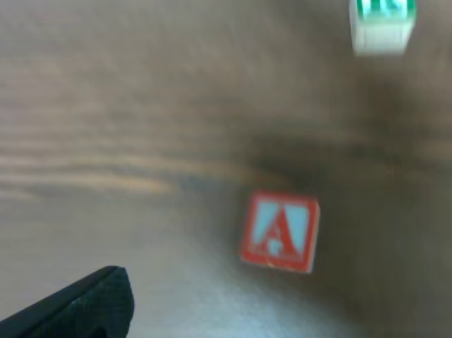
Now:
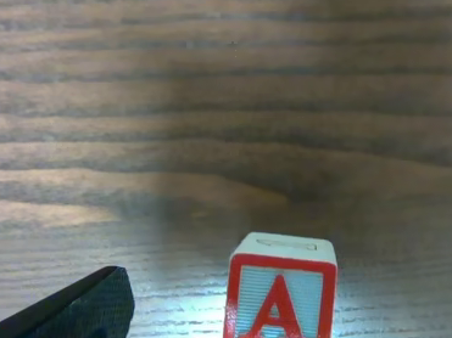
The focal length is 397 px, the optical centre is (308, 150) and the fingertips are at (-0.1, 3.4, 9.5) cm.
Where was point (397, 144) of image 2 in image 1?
[365, 149]
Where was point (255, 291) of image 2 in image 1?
[265, 216]
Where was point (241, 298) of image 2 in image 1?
[257, 220]
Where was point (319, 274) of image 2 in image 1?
[306, 209]
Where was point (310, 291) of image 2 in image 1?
[300, 219]
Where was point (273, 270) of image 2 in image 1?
[277, 204]
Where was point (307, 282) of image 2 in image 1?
[298, 213]
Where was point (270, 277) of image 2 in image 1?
[275, 208]
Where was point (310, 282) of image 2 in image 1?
[300, 214]
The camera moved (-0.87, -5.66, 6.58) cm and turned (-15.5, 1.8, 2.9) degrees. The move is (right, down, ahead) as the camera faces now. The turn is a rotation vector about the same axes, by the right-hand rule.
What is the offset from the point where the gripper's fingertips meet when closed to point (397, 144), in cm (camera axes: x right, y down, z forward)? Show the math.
Match in image 1: (365, 149)
Lens distortion: small
Corrected for the turn = (365, 149) rotated by (15.5, -1.8, -2.9) degrees = (351, 36)
Shift in y = 36 - 144 = -108 px
Pixels from centre = 36 - 150 = -114 px
Depth = (focal length * move down - pixels from centre * move ahead) / shift = (397 * (-5.66) - (-114) * 6.58) / (-108) = (-2247.02 - (-750.12)) / (-108) = -1496.9 / (-108) = 13.9 cm
Right of the camera = (x - centre x) * depth / focal length = (397 - 308) * 13.9 / 397 = 3.1 cm
Down from the camera = (y - centre y) * depth / focal length = (144 - 150) * 13.9 / 397 = -0.2 cm
Offset = (right, down, depth) - fingertips = (3.1, -0.2, 13.9) - (-0.1, 3.4, 9.5) = (3.2, -3.6, 4.4) cm
Would closing now pinch that exact spot? no
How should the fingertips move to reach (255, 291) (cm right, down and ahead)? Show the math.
Match in image 1: (265, 216)
Lens distortion: small
Corrected for the turn = (265, 216) rotated by (15.5, -1.8, -2.9) degrees = (253, 110)
Shift in y = 110 - 291 = -181 px
Pixels from centre = 110 - 150 = -40 px
Depth = (focal length * move down - pixels from centre * move ahead) / shift = (397 * (-5.66) - (-40) * 6.58) / (-181) = (-2247.02 - (-263.2)) / (-181) = -1983.82 / (-181) = 11.0 cm
Right of the camera = (x - centre x) * depth / focal length = (255 - 308) * 11.0 / 397 = -1.5 cm
Down from the camera = (y - centre y) * depth / focal length = (291 - 150) * 11.0 / 397 = 3.9 cm
Offset = (right, down, depth) - fingertips = (-1.5, 3.9, 11.0) - (-0.1, 3.4, 9.5) = (-1.4, 0.5, 1.5) cm
Would closing now pinch that exact spot? maybe
